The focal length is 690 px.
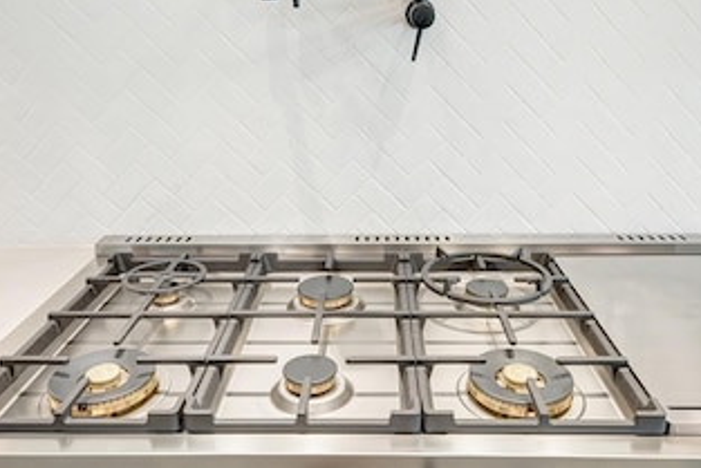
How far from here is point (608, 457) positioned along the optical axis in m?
0.72

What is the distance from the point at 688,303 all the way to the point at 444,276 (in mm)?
378

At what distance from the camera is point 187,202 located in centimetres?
129

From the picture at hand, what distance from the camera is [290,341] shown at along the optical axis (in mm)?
985

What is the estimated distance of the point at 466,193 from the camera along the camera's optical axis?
1267 mm

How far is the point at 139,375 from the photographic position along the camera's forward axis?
2.80 ft

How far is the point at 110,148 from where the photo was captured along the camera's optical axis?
4.15 feet

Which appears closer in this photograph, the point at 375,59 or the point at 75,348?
the point at 75,348

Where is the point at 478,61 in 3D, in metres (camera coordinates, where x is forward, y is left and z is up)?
(1.19, -0.22, 0.30)

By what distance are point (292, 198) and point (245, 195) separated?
0.29 feet

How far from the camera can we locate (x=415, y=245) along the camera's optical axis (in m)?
1.25

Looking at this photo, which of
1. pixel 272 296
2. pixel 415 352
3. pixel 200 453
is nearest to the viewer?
pixel 200 453

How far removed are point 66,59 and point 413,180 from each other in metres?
0.66

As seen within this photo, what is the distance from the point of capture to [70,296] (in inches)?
43.7

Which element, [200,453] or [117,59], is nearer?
[200,453]

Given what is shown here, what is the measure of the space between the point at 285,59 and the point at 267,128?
128 mm

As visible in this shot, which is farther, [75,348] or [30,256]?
[30,256]

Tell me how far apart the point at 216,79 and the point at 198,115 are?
0.07m

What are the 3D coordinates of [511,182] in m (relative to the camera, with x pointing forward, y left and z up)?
(1.26, -0.30, 0.10)

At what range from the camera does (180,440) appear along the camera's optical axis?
2.49ft

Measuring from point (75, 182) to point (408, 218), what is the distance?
0.63 meters

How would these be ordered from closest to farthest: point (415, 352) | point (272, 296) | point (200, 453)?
point (200, 453) < point (415, 352) < point (272, 296)

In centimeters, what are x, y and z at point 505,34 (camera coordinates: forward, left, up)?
(118, -27, 34)
